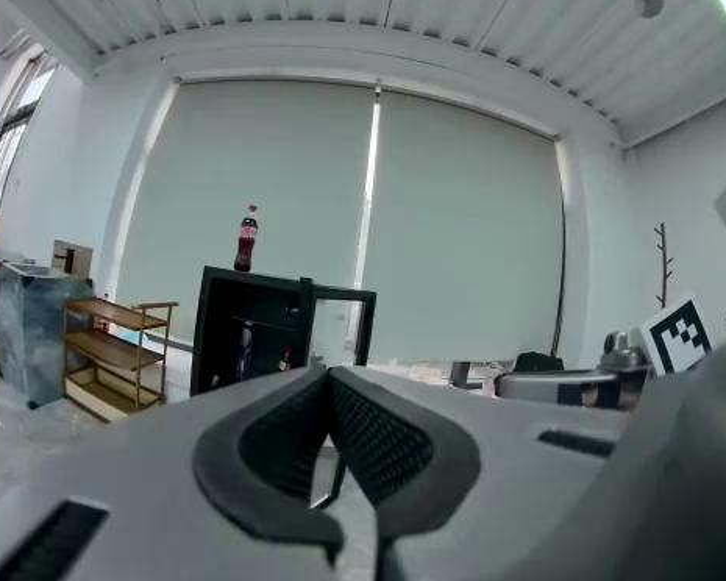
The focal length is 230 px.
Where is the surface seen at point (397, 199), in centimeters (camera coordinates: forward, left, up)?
(154.8, -24.7, 62.1)

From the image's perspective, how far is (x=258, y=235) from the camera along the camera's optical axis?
1419 mm

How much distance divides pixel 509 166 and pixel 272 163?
1.915 meters

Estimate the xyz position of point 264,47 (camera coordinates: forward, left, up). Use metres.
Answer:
(1.137, 0.702, 1.849)

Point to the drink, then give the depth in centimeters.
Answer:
[247, 239], 74.9 centimeters

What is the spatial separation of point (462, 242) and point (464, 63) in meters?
1.486

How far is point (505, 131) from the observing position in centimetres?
168.6

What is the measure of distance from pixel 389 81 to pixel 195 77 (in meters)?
1.698

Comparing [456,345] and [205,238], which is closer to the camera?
[205,238]

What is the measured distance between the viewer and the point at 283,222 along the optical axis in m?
1.441

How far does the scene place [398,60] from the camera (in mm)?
1309

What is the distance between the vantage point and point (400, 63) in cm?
133.0

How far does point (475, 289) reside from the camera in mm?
1653

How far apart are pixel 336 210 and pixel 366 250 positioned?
336mm

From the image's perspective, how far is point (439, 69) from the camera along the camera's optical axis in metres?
1.363

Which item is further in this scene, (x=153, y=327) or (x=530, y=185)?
(x=530, y=185)

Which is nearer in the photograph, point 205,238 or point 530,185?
point 205,238

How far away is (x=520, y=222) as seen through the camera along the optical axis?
1.710 m
